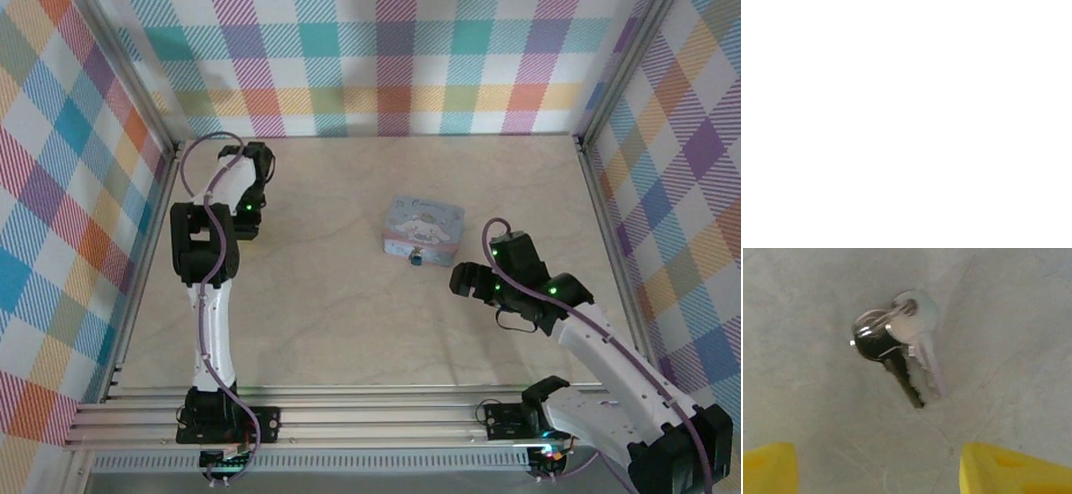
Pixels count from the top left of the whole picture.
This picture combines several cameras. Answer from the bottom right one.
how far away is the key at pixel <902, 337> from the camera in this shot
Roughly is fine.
0.11 m
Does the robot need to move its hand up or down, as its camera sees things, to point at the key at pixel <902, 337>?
up
